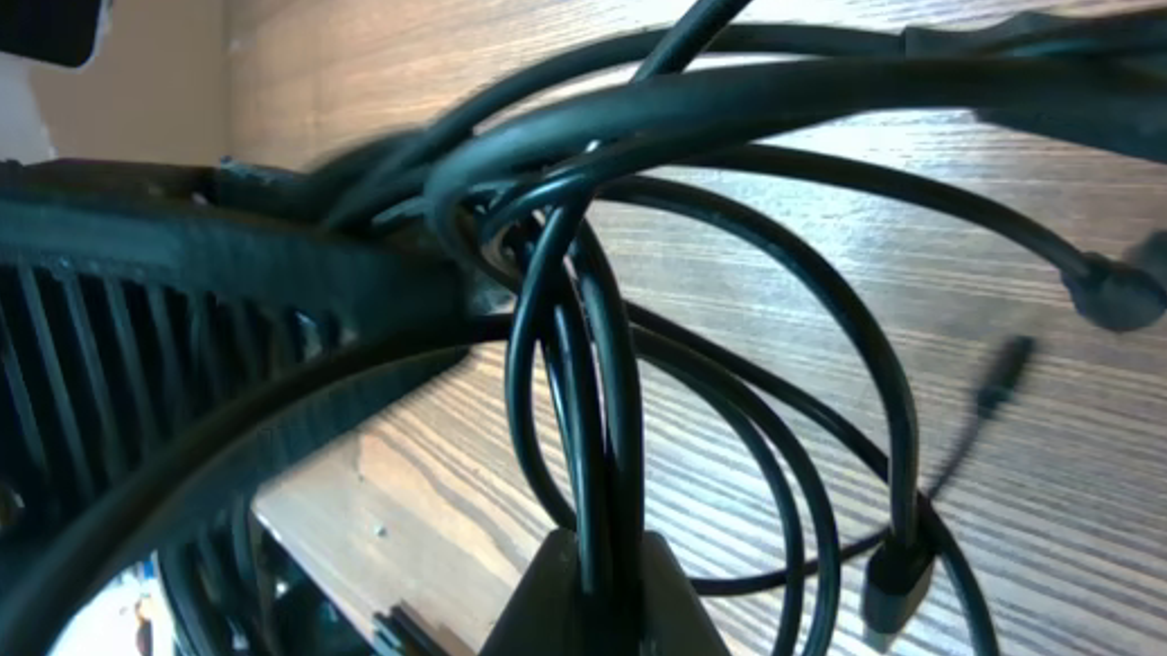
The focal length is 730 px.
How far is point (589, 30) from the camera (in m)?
0.340
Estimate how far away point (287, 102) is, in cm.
64.5
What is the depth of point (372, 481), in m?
0.560
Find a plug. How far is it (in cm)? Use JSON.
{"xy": [1120, 298], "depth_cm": 19.0}
